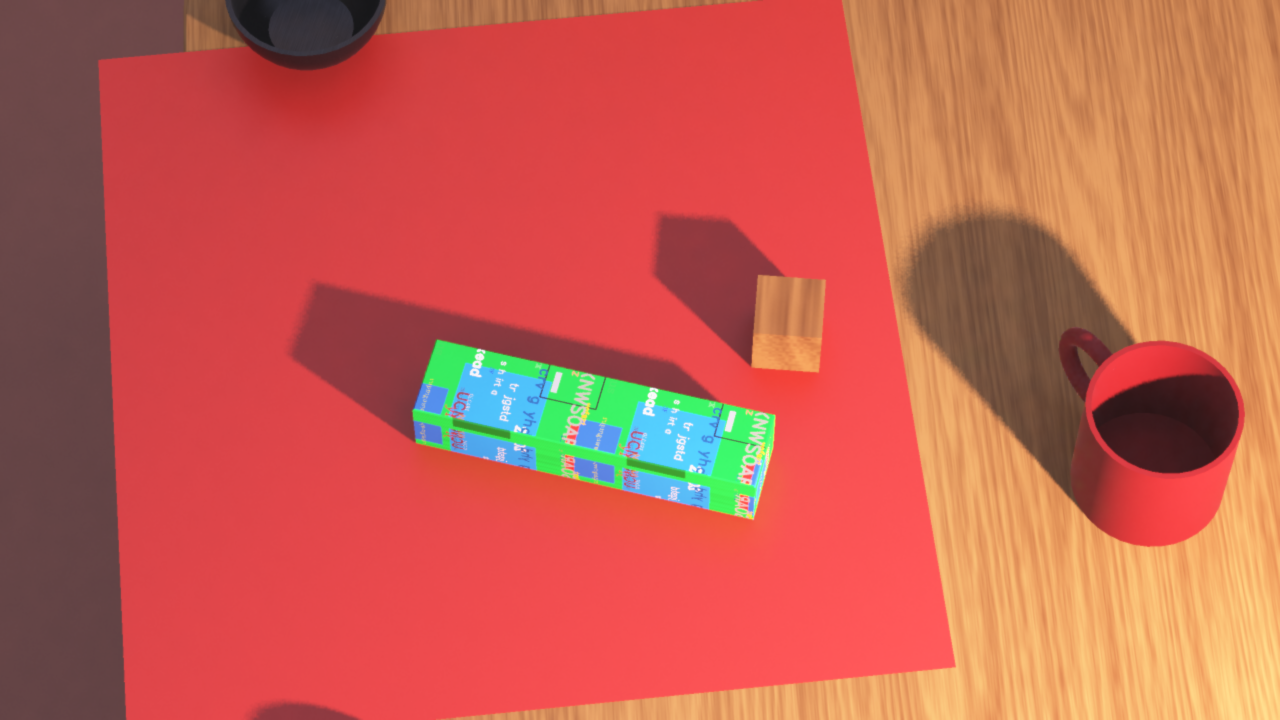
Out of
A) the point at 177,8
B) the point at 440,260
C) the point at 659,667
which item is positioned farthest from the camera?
the point at 177,8

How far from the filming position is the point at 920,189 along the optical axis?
1.99 meters

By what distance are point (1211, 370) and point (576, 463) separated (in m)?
0.33

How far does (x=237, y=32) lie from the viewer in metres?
2.00

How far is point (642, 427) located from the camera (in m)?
1.87

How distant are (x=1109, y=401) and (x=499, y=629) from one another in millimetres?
343

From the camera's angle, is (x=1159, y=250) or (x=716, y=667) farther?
(x=1159, y=250)

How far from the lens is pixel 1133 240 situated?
1.97 m

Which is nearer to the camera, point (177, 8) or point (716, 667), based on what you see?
point (716, 667)

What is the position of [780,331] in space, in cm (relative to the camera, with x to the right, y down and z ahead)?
(7.5, -1.5, 190.2)

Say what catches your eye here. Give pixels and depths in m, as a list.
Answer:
- mug [1151, 437]: 1.907 m
- cube [788, 323]: 1.904 m

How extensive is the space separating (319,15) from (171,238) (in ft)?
0.54

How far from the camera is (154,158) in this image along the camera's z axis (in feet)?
6.56

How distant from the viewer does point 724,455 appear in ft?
6.12

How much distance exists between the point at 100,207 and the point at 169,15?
0.20m

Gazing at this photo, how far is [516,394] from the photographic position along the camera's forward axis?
1.88 m

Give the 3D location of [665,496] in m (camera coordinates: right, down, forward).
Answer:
(0.013, 0.072, 1.888)

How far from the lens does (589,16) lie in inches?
80.70
